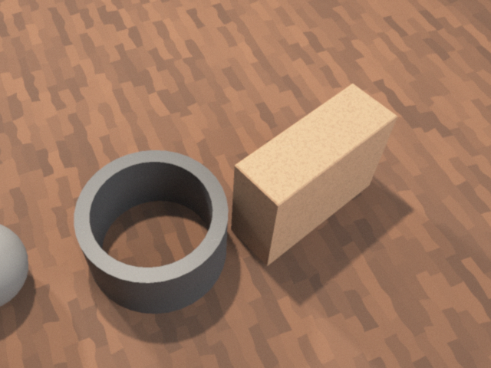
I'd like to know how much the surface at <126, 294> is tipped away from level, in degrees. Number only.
90

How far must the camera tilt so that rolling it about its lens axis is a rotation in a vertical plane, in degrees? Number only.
56

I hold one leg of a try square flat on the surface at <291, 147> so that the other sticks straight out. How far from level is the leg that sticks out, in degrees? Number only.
90

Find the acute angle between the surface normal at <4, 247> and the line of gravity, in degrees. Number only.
47

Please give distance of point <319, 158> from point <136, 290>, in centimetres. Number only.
13

